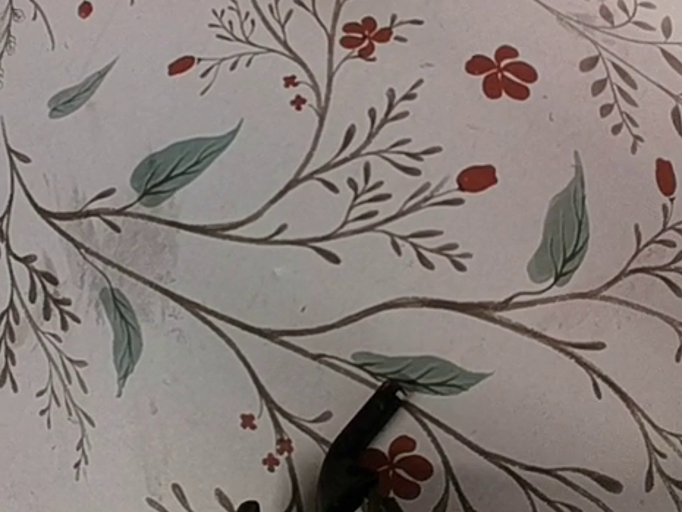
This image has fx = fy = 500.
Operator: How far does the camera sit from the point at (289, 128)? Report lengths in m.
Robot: Around 0.118 m.
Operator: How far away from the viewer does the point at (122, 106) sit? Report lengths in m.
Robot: Maybe 0.125 m.
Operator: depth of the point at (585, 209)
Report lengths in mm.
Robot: About 106 mm.
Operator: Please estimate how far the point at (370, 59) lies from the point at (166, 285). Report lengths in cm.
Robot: Roughly 7.5 cm.
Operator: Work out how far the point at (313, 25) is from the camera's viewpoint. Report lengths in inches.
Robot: Maybe 4.8 in.
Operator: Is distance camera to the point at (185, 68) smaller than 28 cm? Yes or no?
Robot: Yes
